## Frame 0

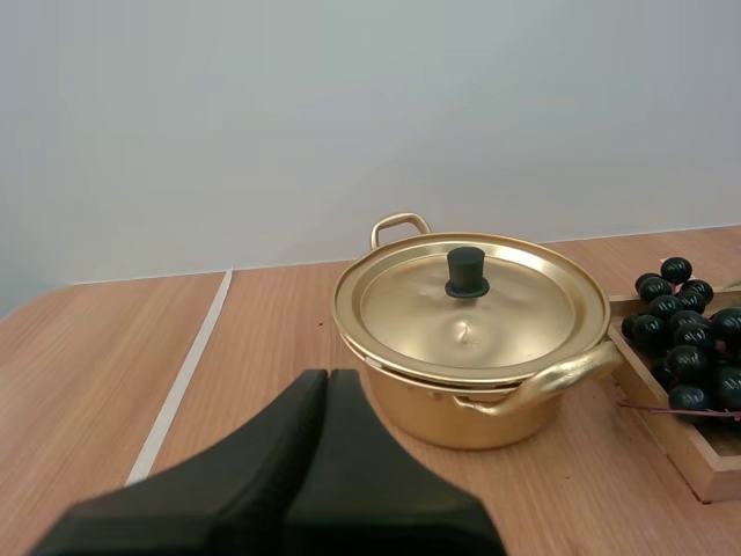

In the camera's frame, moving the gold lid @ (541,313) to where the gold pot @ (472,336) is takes 4.4 centimeters left, 1.2 centimeters down and 1.4 centimeters back.
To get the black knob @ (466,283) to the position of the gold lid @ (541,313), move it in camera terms 4.2 centimeters right, 1.8 centimeters down and 0.9 centimeters back.
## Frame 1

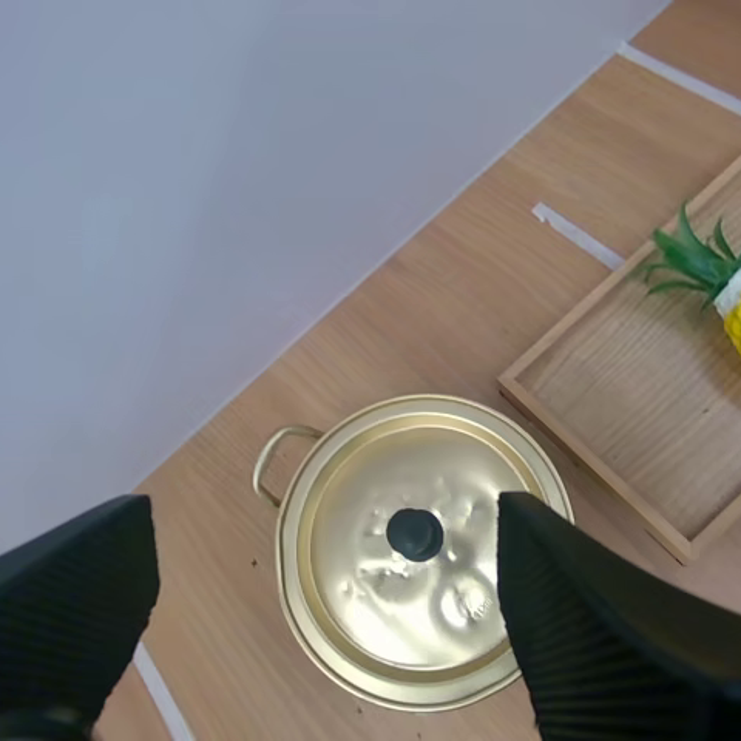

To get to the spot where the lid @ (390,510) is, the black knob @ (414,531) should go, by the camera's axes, 1.3 centimeters left, 0.3 centimeters up and 3.3 centimeters forward.
